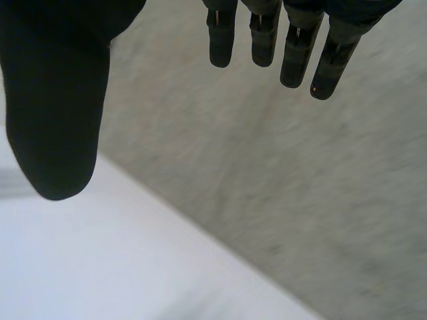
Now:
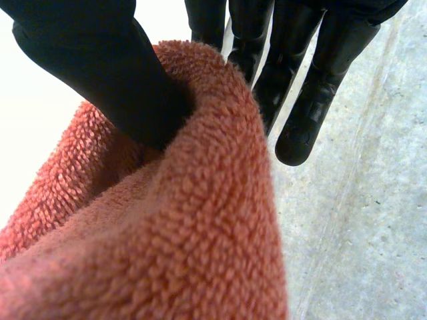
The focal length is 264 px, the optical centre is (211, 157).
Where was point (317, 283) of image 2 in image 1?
[230, 165]
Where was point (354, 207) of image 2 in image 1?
[276, 98]
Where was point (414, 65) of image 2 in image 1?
out of view
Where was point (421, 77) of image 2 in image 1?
out of view
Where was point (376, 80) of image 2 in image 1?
out of view
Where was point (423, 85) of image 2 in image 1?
out of view
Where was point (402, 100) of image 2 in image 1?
out of view
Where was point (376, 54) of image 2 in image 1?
out of view
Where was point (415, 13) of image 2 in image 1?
out of view
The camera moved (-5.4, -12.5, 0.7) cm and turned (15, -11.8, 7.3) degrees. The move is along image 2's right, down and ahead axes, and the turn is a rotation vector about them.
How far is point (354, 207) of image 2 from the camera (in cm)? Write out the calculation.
In image 1: (276, 98)
Lens distortion: small
Corrected for the turn = (276, 98) rotated by (-15, 11.8, -7.3) degrees = (331, 155)
Disparity in y = 155 − 207 = -52 px
Pixels from centre = 155 − 157 = -2 px
Depth = (focal length × move down − pixels from centre × move ahead) / disparity = (264 × (-12.5) − (-2) × 0.7) / (-52) = (-3300 − (-1.4)) / (-52) = -3298.6 / (-52) = 63.4 cm
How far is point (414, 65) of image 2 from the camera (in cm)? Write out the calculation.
In image 1: out of view, so can't triangulate
Depth by eye ≈ 60.7 cm
